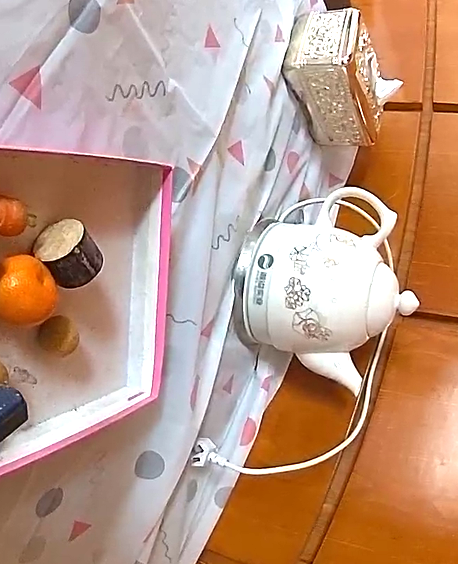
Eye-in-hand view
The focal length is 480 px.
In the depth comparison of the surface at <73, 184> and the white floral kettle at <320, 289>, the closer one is the surface at <73, 184>.
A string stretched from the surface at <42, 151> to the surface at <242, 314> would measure 34.5 centimetres.
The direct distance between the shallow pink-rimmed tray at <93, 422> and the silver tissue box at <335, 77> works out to 47.4 centimetres.
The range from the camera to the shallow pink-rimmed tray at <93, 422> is 32.6 centimetres.
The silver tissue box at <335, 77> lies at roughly 54.8 centimetres from the camera.
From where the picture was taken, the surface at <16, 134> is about 24.8 centimetres away.
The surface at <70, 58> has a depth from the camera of 27.0 centimetres.
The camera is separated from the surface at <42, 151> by 23.3 centimetres.
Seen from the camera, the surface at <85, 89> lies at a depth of 28.8 centimetres.
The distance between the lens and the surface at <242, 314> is 54.2 centimetres.
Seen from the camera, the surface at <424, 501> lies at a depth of 50.4 centimetres.
